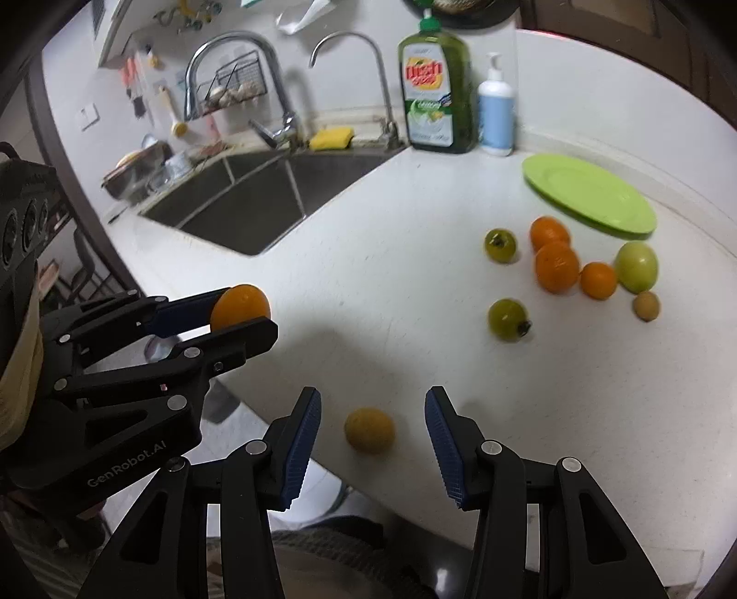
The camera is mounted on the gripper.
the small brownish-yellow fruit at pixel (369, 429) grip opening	2.8 centimeters
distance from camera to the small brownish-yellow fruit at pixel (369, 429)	14.5 centimeters
